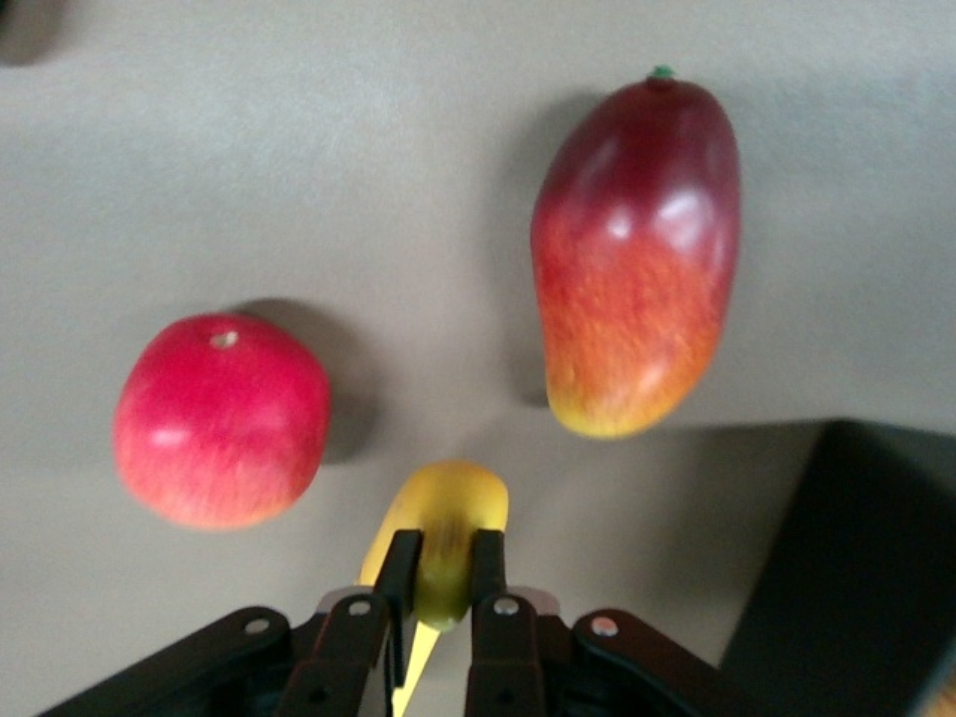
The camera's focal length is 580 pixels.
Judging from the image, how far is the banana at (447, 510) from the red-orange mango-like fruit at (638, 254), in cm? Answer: 9.4 centimeters or so.
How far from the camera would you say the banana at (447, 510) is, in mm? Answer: It's 169 millimeters away.
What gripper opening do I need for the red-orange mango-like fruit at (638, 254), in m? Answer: 0.064 meters, roughly.
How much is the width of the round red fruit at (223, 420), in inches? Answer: 2.7 inches, roughly.
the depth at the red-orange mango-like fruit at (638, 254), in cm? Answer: That's 17.1 centimeters.
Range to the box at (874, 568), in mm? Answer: Close to 204 millimeters.
